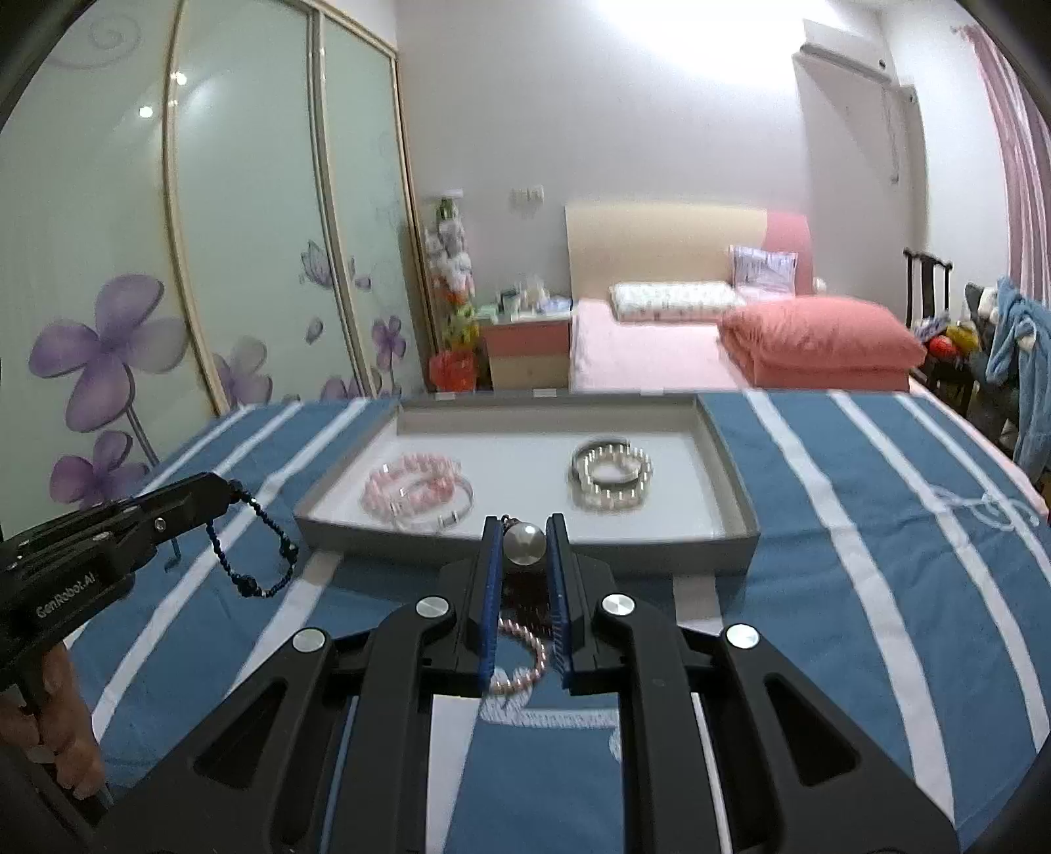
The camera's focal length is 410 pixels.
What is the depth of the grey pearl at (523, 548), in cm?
12.4
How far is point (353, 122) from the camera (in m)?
1.374
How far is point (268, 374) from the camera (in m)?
1.115
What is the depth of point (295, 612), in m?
0.224
